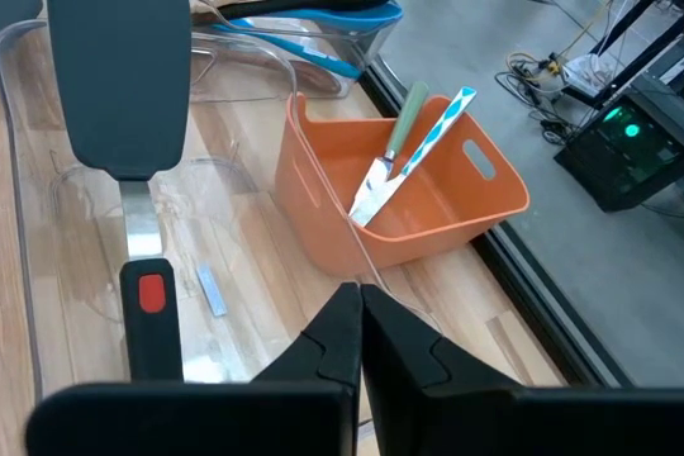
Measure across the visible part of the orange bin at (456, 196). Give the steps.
Actual size ~ 21.2 cm
Opposite edges: (276, 180), (526, 208)
Apparent size = sqrt((526 - 276)**2 + (208 - 180)**2) = 252 px
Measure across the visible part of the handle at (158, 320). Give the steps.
Actual size ~ 2.6 cm
Opposite edges: (124, 324), (178, 318)
Apparent size = sqrt((178 - 124)**2 + (324 - 318)**2) = 54 px
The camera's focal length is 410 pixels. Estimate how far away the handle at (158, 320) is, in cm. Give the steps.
Depth = focal length * actual size / apparent size = 410 * 2.6 / 54 = 19.7 cm
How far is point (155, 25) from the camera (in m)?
0.242
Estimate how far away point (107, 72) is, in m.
0.231
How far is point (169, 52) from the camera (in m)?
0.247
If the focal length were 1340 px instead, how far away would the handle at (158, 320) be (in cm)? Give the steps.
Depth = focal length * actual size / apparent size = 1340 * 2.6 / 54 = 64.5 cm
